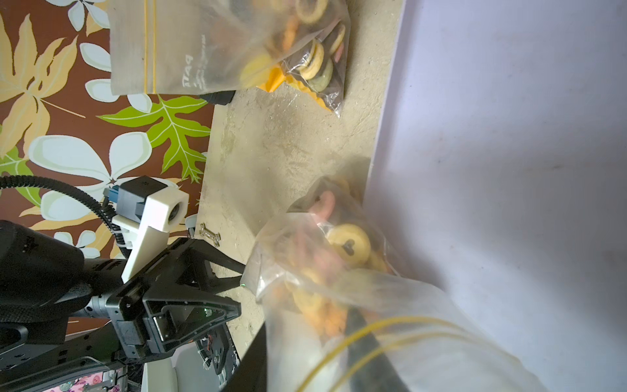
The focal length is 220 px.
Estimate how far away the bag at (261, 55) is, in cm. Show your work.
Actual size ≈ 17.8 cm
Endpoints: (111, 55), (345, 55)
Size in the image = 345 - 111 = 234 px
Depth = focal length · actual size / size in the image = 220 · 17.8 / 234 = 16.7 cm
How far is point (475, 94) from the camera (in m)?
0.13
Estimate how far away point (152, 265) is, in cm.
21.7
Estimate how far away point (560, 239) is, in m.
0.10
